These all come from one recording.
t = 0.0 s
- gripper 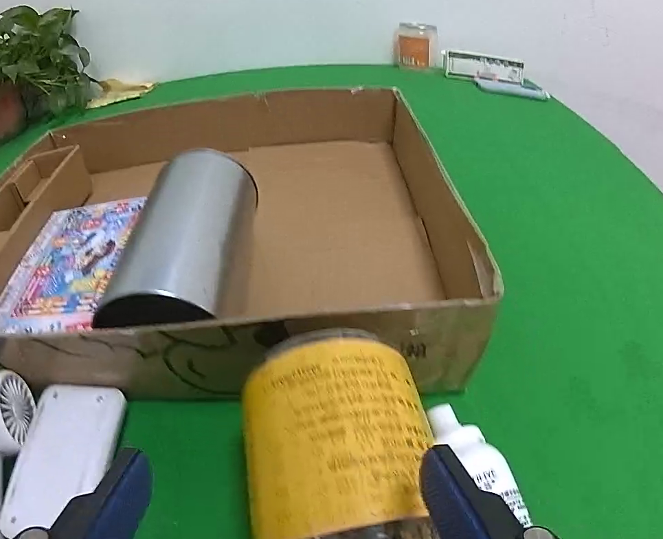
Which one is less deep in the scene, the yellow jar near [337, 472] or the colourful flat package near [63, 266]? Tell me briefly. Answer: The yellow jar, by the look of it.
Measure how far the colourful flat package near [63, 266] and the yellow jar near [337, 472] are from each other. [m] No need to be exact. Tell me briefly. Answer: About 0.29m, straight-line.
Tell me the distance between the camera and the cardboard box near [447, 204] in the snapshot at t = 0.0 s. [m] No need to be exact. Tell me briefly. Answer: 0.30m from the camera.
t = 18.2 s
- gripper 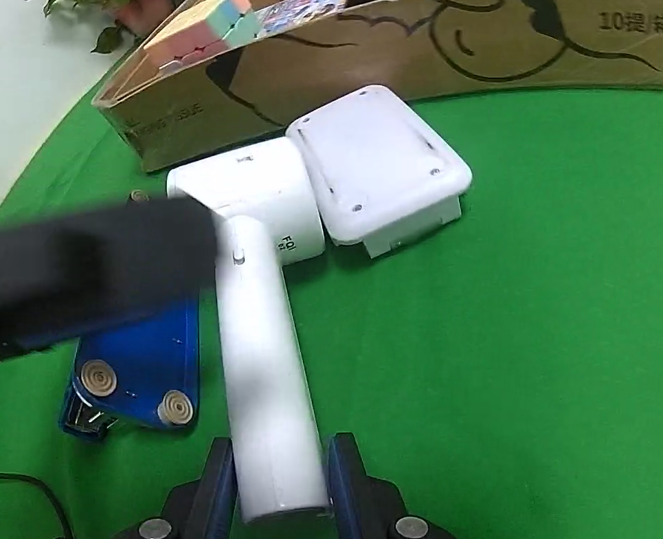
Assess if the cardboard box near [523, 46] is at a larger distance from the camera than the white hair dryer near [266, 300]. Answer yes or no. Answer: yes
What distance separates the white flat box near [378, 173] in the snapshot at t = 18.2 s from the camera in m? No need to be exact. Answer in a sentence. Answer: It's 0.18m away.
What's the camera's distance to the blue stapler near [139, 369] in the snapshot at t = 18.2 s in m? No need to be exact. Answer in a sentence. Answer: The blue stapler near [139, 369] in the snapshot at t = 18.2 s sits about 0.16m away.
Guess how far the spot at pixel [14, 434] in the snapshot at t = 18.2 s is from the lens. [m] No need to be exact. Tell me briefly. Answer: Looks like 0.23m.
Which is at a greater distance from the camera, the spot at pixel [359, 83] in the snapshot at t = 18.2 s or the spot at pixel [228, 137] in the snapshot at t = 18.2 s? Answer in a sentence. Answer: My answer is the spot at pixel [228, 137] in the snapshot at t = 18.2 s.
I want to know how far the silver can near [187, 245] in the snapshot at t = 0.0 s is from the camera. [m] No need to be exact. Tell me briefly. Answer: Somewhere near 0.24m.
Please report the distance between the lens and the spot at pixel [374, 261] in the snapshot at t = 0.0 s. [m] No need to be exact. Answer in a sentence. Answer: The depth is 0.34m.
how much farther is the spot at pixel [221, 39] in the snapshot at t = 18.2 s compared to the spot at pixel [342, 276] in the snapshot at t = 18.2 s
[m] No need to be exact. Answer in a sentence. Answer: The spot at pixel [221, 39] in the snapshot at t = 18.2 s is farther by 0.05m.
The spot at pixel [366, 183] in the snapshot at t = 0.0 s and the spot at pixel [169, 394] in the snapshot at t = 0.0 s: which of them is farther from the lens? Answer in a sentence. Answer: The spot at pixel [366, 183] in the snapshot at t = 0.0 s sits farther back.
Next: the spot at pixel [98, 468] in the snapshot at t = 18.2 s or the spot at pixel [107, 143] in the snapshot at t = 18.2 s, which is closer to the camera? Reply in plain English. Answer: Closer: the spot at pixel [98, 468] in the snapshot at t = 18.2 s
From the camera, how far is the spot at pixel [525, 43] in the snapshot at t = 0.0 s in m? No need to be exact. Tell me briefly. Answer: Looks like 0.86m.
